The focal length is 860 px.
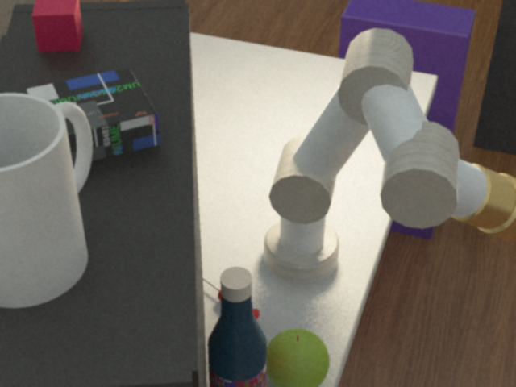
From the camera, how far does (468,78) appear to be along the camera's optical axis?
2.77m

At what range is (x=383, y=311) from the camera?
1.99 m

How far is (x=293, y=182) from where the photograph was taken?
1020 mm

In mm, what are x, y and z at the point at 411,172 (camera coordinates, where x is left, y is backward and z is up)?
(-149, -832, 21)

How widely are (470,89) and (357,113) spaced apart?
1.88 metres

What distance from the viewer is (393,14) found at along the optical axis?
1.87 metres

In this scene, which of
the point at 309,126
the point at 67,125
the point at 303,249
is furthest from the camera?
the point at 309,126

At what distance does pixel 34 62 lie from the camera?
74.1cm

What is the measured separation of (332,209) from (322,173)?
8.66 inches

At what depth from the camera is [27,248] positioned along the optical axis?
0.49m

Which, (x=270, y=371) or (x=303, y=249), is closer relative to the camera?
(x=270, y=371)

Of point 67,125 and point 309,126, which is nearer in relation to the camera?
point 67,125

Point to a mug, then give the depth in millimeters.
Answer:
[40, 199], 480 millimeters

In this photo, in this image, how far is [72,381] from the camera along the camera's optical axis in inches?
18.83

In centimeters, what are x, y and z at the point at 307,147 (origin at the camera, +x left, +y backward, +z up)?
(-5.9, -101.3, 5.4)

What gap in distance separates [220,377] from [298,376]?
0.387 feet

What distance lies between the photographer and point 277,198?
1.04 metres

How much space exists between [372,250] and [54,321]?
2.331ft

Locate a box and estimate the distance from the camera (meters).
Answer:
[107, 111], 0.632 meters
